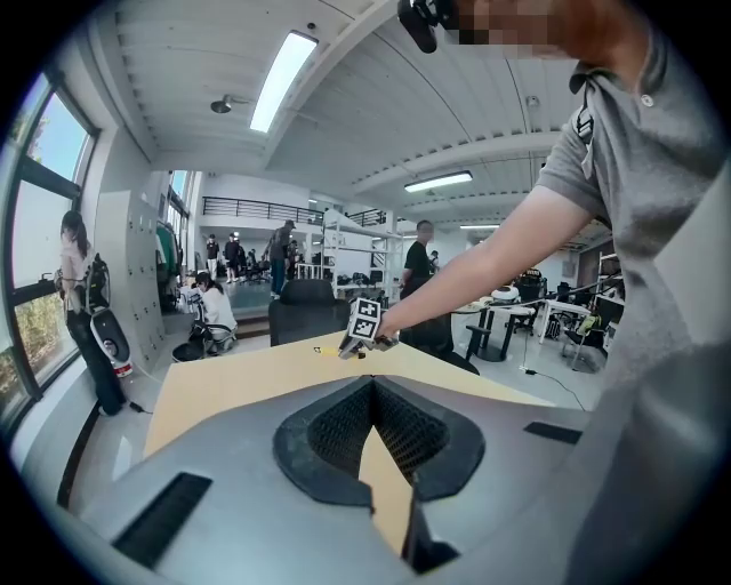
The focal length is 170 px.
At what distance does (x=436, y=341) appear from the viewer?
150.7 cm

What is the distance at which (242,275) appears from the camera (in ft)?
17.650

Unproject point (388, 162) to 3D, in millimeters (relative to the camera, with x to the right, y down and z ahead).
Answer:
(327, -2242, 2598)

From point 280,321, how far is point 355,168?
3118mm

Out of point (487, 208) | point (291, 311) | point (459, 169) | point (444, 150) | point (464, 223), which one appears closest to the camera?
point (291, 311)

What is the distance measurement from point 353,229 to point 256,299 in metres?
2.813

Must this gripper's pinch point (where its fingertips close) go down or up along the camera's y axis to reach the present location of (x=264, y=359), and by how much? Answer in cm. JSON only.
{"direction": "down", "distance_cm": 24.3}

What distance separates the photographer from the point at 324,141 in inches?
79.40

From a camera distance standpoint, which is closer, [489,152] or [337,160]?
[489,152]

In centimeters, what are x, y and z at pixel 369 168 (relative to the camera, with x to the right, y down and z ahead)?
(-1.2, -229.3, 282.7)

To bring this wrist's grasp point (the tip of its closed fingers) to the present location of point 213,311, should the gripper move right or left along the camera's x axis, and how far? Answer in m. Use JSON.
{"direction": "left", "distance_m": 1.952}

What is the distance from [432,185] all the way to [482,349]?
2.785 m

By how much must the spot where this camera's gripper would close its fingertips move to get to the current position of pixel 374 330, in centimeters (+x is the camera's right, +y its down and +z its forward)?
(0.2, 4.8, 32.6)

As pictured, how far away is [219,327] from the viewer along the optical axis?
1757 millimetres

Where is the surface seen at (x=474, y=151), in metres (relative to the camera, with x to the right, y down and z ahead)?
(1.420, -1.909, 1.754)

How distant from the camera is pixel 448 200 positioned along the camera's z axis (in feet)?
12.621

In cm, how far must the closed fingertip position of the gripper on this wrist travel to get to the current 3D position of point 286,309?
108.9

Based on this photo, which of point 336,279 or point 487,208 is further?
point 487,208

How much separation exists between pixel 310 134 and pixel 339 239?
6.100ft

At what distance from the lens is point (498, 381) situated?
1610mm

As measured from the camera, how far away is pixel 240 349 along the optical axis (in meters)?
1.980

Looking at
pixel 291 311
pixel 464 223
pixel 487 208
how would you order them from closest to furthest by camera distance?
pixel 291 311, pixel 487 208, pixel 464 223

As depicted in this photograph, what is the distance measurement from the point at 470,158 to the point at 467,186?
1.377 m

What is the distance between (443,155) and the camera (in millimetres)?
2066

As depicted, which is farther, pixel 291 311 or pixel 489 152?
pixel 489 152

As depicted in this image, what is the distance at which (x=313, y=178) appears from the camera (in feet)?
10.113

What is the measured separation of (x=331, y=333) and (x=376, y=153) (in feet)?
9.246
